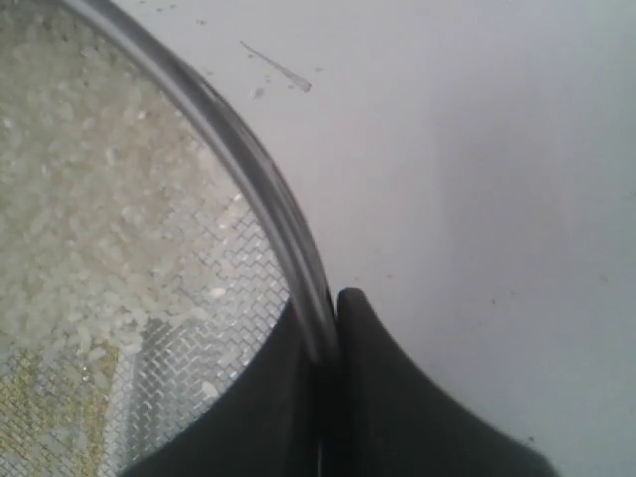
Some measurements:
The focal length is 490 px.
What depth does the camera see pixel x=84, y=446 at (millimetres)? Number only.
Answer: 158
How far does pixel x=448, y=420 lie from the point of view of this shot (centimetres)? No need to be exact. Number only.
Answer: 7
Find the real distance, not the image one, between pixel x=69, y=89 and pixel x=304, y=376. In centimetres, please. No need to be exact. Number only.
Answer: 11
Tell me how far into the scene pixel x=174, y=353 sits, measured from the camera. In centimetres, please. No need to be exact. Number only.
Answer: 15
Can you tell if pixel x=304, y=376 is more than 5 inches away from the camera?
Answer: No
